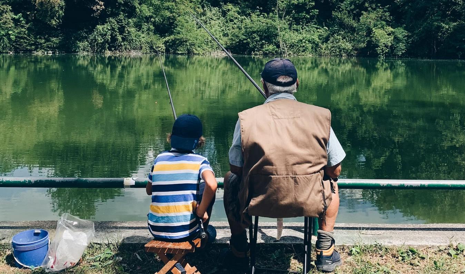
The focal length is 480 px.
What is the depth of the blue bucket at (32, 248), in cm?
250.4
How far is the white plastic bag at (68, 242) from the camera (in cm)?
253.3
